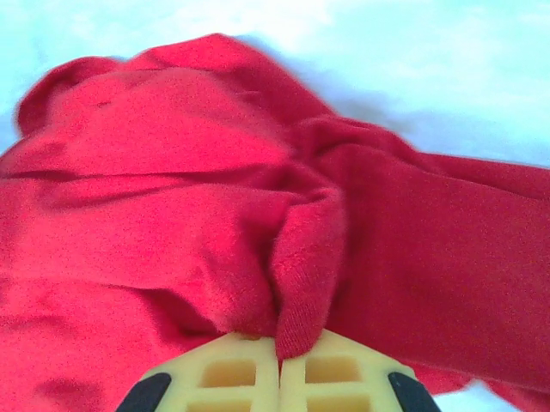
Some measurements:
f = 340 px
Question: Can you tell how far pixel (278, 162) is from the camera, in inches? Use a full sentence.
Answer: The range from the camera to pixel (278, 162) is 5.1 in.

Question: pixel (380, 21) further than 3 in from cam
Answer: yes

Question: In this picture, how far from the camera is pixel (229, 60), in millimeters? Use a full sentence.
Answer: The z-distance from the camera to pixel (229, 60) is 209 mm.

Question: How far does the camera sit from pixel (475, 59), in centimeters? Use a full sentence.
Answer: Pixel (475, 59) has a depth from the camera of 17.2 cm.

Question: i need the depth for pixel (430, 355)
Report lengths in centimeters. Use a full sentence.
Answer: Relative to the camera, pixel (430, 355) sits at a depth of 12.8 cm.

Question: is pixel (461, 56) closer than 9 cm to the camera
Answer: no

